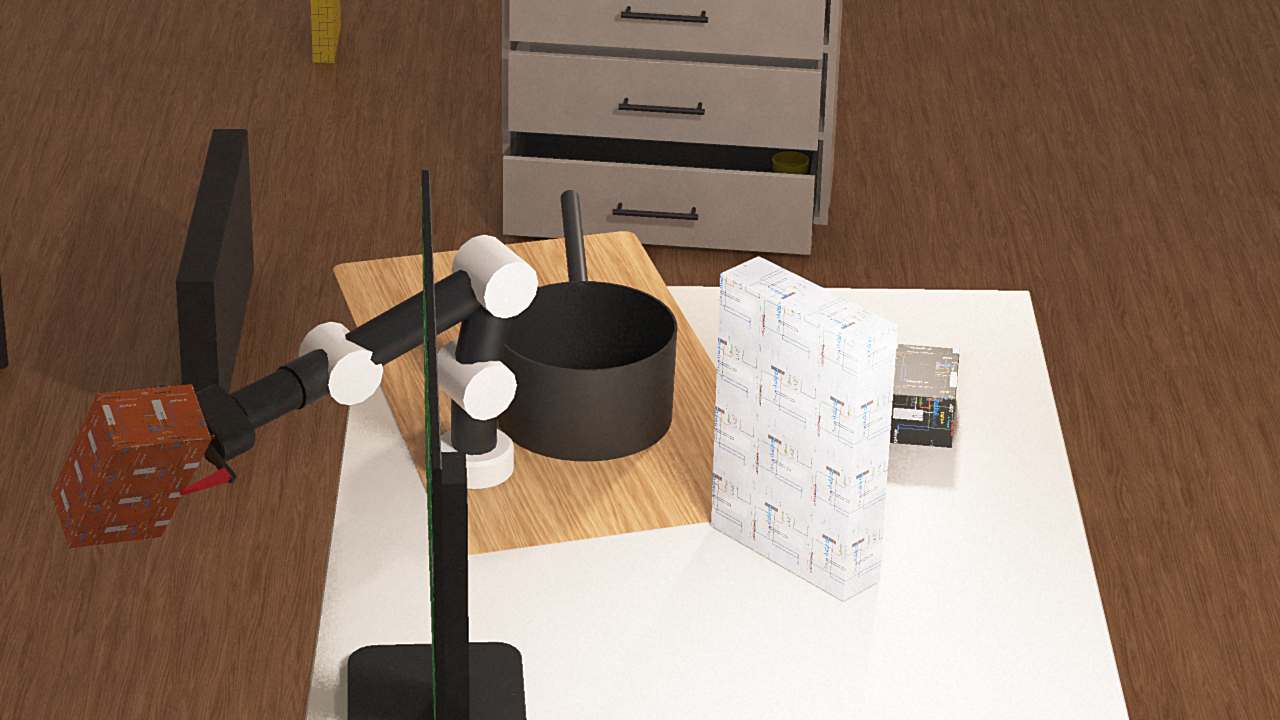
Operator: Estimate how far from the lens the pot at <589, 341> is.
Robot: about 3.60 metres
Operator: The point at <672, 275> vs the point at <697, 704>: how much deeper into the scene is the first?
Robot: about 2.44 metres
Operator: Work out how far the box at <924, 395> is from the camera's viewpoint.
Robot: about 3.47 metres
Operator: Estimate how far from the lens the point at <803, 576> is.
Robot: about 3.27 metres
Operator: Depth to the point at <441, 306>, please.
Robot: about 3.31 metres
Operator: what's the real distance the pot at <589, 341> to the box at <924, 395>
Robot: about 0.39 metres
